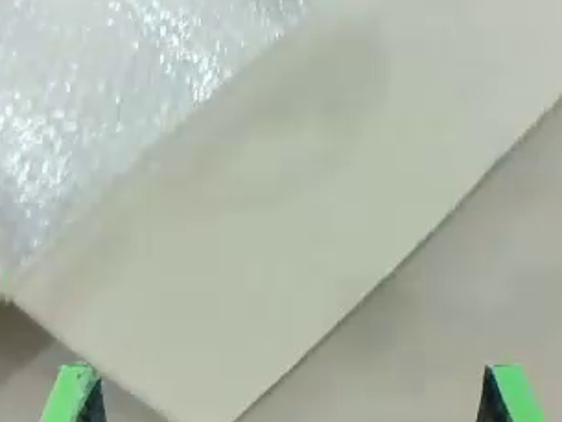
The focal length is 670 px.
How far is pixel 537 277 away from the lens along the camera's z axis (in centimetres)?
35.1

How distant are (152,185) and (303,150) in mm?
65

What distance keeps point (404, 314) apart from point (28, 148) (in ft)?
0.699

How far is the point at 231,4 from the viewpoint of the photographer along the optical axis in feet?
1.151

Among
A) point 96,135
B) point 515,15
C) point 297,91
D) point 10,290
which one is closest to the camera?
point 10,290

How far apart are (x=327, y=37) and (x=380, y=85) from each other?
0.113ft

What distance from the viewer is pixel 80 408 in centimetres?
11.9

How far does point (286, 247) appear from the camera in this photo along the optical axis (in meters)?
0.290

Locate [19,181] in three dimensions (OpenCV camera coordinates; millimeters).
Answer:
(-131, -15, 316)

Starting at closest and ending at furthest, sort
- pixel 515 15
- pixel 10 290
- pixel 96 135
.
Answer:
pixel 10 290, pixel 515 15, pixel 96 135

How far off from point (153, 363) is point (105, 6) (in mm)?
192

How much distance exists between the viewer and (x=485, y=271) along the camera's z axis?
13.78 inches

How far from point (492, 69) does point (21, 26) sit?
0.819ft

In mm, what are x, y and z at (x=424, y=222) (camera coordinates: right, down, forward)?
(70, 5, 321)

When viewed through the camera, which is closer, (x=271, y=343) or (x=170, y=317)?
(x=170, y=317)

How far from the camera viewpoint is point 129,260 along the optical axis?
0.259m

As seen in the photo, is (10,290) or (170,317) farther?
(170,317)

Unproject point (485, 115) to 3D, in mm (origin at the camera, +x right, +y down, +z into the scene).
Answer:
(100, -47, 315)

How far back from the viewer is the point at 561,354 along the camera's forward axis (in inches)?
13.63

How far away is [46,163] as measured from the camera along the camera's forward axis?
1.059 ft

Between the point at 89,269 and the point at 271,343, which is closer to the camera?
the point at 89,269

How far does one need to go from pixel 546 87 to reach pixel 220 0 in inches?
7.13

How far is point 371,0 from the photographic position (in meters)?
0.266
